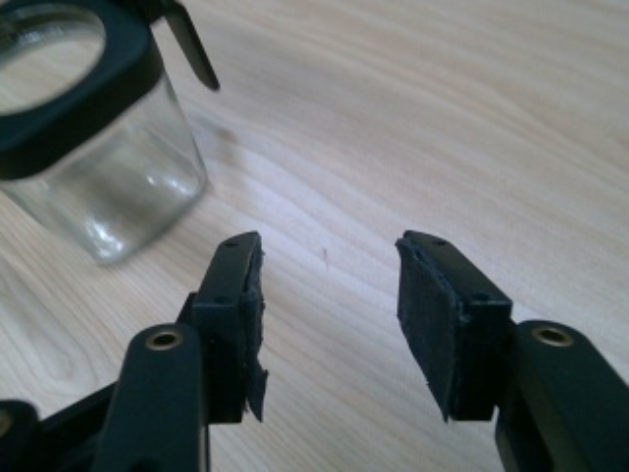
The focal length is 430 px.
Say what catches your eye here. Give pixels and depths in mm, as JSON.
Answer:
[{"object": "jar", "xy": [65, 138], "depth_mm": 127}]

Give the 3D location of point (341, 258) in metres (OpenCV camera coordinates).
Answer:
(0.011, 0.010, 0.189)

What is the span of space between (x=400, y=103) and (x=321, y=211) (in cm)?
8.1

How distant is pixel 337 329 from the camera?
0.173m

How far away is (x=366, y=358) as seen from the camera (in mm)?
167

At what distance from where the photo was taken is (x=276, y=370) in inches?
6.55

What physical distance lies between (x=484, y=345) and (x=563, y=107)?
0.203 m

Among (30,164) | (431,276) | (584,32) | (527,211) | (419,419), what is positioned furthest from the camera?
(584,32)

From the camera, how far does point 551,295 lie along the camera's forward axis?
0.176 meters

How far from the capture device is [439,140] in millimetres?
220

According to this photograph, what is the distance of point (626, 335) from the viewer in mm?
167

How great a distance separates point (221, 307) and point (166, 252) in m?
0.135

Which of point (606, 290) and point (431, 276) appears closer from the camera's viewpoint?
point (431, 276)

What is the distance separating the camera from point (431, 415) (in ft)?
0.510

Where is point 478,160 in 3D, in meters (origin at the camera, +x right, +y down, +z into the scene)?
(0.080, -0.037, 0.213)

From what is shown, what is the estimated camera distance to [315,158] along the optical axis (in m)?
0.218

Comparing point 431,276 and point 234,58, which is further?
point 234,58

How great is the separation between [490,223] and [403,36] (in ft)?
0.448
